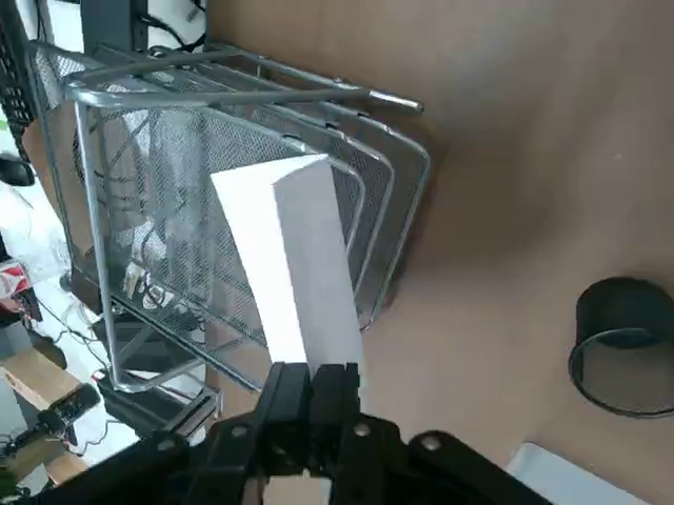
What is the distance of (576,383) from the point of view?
0.353 metres

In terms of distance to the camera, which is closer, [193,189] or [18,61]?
[193,189]

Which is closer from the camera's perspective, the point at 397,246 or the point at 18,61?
the point at 397,246

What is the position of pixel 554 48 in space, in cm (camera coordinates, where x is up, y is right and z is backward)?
(17.6, 18.1, -34.1)

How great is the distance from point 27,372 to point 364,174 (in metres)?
1.356

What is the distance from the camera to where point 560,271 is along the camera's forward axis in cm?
41.4

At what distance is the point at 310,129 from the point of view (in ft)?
1.051

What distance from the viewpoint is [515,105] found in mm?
371

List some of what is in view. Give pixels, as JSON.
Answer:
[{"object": "paper", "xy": [291, 263]}]

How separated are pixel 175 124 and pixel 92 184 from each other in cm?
10.9

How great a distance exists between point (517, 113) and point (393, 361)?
0.356m

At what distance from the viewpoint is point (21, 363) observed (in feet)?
4.044

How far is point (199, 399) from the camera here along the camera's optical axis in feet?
2.752

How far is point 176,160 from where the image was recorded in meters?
0.382

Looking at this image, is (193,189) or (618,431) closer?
(193,189)

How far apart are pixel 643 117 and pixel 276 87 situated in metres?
0.320

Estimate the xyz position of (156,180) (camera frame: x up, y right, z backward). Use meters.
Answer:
(0.077, -0.185, -0.409)

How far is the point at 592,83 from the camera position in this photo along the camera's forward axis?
33.8 cm
